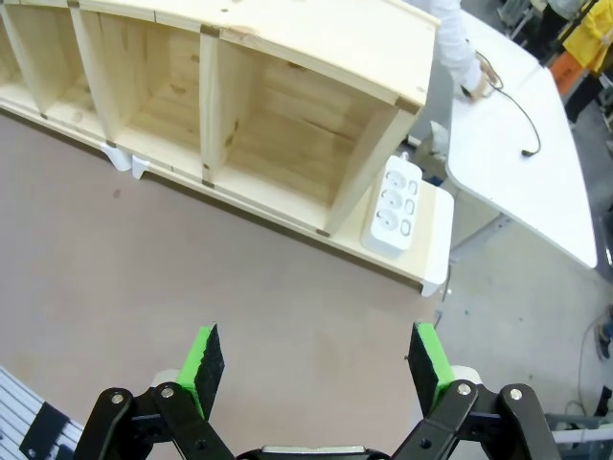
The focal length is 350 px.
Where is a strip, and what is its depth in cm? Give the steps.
Pixel: (392, 206)
Opposite edges: (372, 200), (417, 214)
Size in pixels = sqrt((417 - 372)^2 + (214 - 200)^2) = 47 px
Physical size ≈ 7.8 cm
Distance = focal length * physical size / size in pixels = 350 * 7.8 / 47 = 58.1 cm
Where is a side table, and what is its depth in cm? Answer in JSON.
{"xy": [517, 206], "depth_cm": 77.0}
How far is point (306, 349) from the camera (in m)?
0.502
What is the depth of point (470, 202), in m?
1.949
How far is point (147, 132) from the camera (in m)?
0.510
